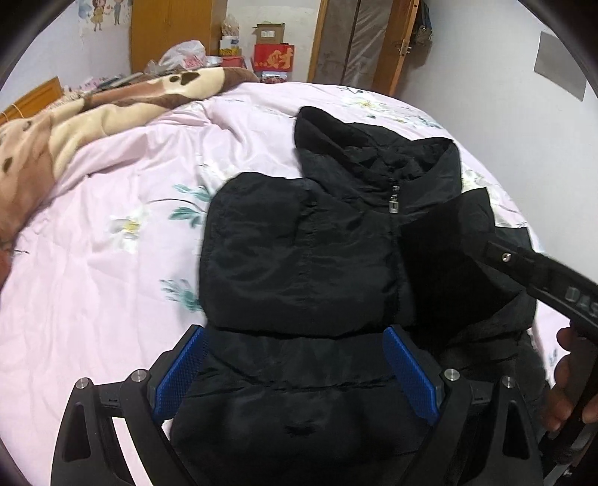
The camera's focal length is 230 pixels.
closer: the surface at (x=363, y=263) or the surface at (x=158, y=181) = The surface at (x=363, y=263)
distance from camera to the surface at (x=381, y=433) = 145 mm
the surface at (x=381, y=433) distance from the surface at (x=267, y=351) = 127 mm
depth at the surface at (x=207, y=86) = 598 mm
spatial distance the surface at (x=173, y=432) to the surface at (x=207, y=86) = 923 mm
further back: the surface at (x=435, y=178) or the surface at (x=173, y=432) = The surface at (x=435, y=178)
